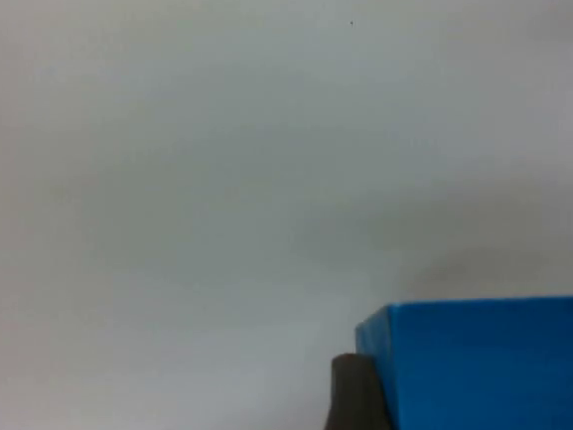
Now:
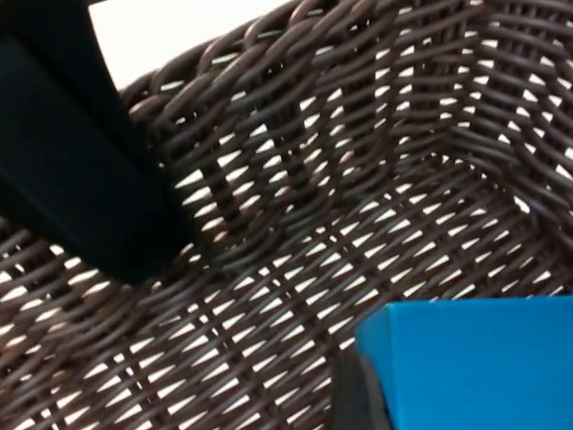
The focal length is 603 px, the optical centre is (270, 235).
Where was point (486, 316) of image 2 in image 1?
moved
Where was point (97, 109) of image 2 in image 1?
moved
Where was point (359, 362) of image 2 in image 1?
on the gripper
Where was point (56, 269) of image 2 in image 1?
moved
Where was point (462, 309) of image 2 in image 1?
moved
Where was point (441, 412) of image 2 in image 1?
moved
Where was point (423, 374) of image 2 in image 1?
moved
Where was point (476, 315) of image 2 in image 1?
moved
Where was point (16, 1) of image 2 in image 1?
out of view
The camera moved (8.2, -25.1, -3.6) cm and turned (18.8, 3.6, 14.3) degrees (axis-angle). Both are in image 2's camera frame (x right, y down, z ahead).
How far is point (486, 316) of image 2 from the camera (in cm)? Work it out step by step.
Same point in image 1: it moved, so can't triangulate
Depth ≈ 9.3 cm
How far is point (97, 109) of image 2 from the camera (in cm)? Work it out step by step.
Same point in image 1: it moved, so can't triangulate
Depth ≈ 13.1 cm
